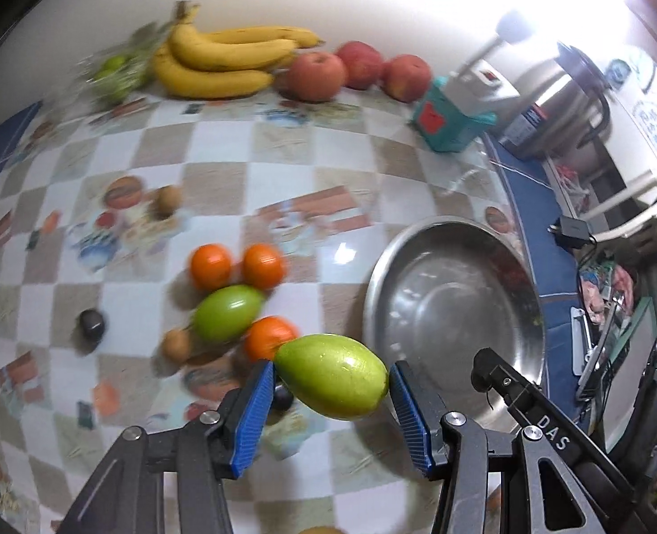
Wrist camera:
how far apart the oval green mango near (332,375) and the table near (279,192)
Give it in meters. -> 0.19
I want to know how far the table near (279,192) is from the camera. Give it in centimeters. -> 25
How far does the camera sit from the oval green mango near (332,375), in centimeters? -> 10
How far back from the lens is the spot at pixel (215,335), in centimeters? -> 17
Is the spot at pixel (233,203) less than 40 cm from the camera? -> yes
